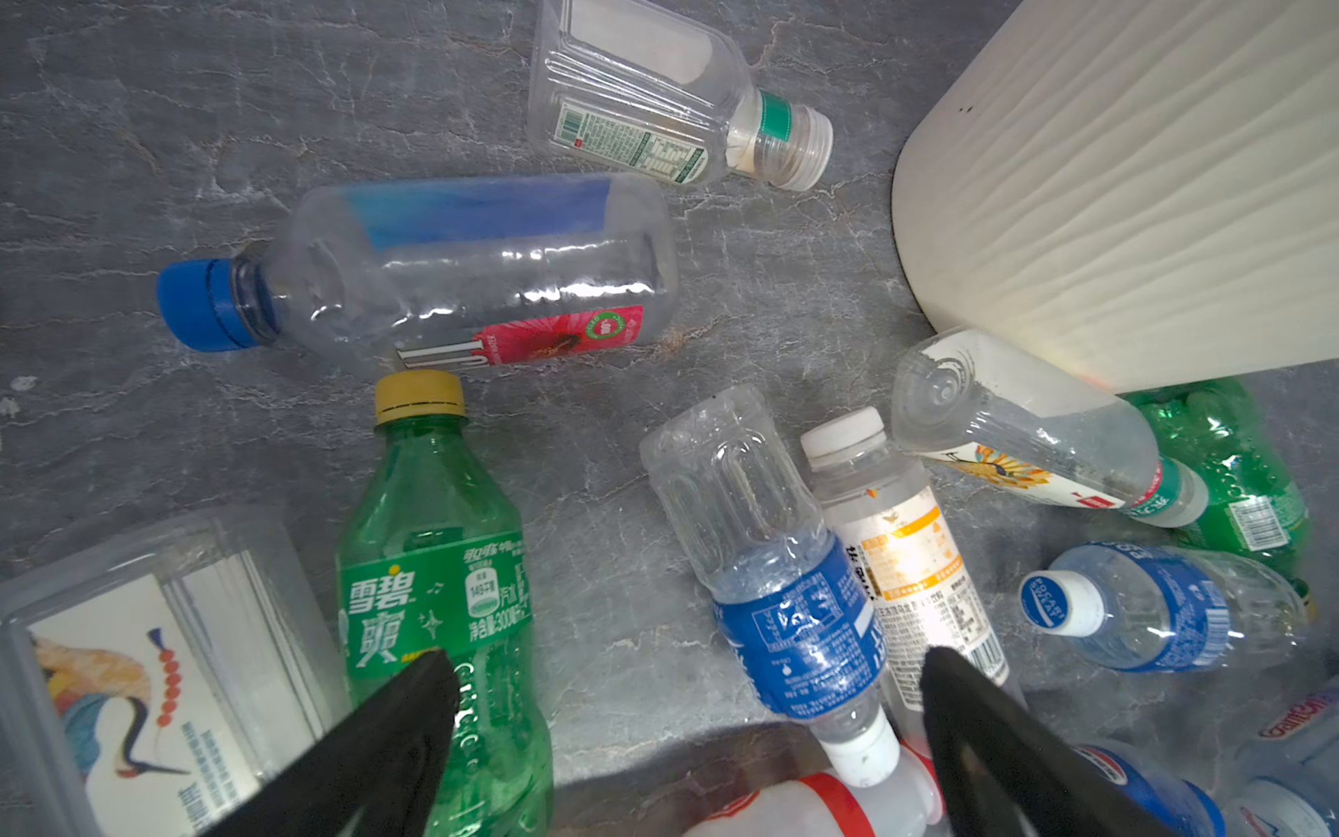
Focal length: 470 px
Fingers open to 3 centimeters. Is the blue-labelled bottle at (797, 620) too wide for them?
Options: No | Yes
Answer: Yes
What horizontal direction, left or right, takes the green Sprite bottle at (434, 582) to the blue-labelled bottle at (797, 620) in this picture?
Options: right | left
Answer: right
